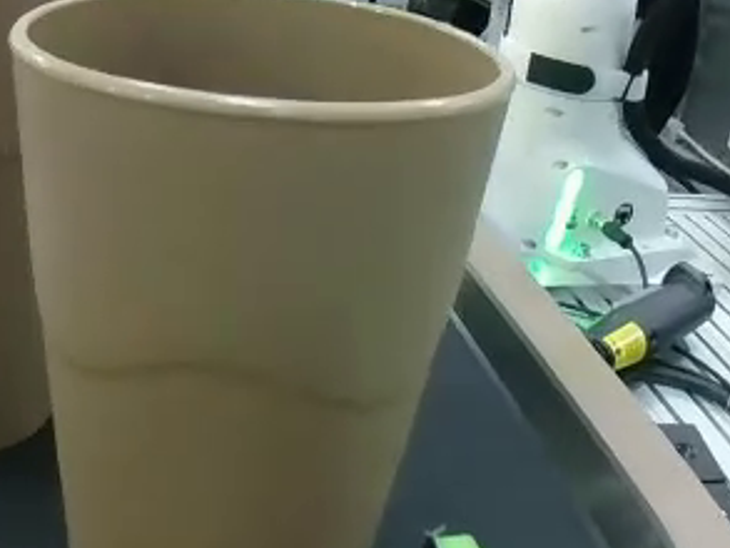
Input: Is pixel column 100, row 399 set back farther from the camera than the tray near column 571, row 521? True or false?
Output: False.
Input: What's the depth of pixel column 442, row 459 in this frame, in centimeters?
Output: I'd estimate 30.6 centimeters.
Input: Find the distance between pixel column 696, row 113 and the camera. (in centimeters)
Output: Somewhere near 408.1 centimeters.
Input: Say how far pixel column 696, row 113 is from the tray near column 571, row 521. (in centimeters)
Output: They're about 417.2 centimeters apart.
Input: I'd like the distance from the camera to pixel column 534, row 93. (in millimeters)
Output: The depth is 749 millimeters.
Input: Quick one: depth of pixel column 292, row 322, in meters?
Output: 0.131 meters or so.
